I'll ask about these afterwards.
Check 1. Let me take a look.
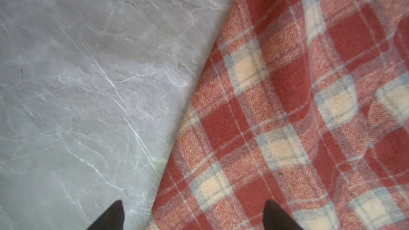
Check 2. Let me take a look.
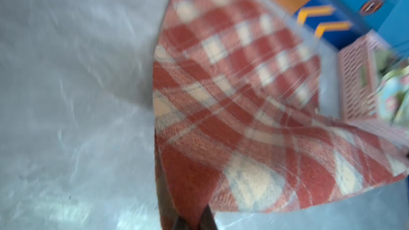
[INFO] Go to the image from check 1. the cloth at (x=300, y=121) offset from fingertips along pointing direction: 9 cm.
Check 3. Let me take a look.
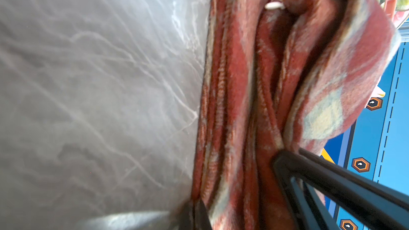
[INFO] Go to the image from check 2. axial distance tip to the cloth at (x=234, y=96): 24 cm.
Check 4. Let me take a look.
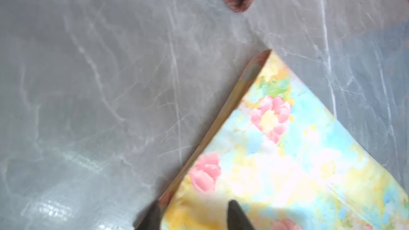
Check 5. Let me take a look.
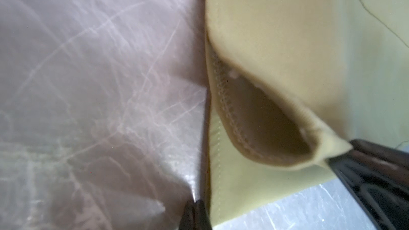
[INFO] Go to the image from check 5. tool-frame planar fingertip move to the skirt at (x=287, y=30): Right by 6 cm / up by 8 cm.
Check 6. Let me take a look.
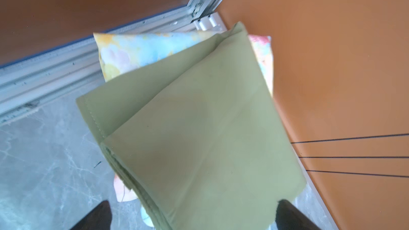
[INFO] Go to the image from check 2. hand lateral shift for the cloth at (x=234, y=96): Right by 8 cm.
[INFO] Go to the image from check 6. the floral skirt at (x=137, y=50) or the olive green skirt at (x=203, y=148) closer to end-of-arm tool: The olive green skirt.
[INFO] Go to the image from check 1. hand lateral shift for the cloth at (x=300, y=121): Right by 11 cm.
